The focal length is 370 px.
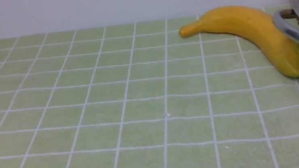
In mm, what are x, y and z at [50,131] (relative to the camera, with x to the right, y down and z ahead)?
(-107, 51, 391)

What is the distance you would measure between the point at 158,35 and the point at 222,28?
3.51 inches

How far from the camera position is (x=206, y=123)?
0.36 metres

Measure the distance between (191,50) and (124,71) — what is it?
0.09 metres

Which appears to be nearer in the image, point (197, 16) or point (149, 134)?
point (149, 134)

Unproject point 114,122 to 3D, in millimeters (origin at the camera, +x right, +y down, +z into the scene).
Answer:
(-38, 40, 388)

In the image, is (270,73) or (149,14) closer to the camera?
(270,73)

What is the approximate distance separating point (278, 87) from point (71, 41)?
0.30m

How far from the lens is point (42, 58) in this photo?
0.52 m

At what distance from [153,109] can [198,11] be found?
0.22 meters

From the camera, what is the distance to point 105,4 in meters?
0.55

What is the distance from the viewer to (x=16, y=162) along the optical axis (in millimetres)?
361

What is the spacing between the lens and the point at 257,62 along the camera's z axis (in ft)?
1.44

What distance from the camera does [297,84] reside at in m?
0.39

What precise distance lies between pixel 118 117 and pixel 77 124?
46 mm

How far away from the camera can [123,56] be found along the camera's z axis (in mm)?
494

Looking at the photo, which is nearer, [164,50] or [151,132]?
[151,132]

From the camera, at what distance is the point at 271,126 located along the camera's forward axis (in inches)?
13.80

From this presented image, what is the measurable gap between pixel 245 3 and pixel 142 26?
0.509ft

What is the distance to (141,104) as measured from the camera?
406 mm

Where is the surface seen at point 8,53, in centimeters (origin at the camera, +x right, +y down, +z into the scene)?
(-20.8, -4.5, 54.6)
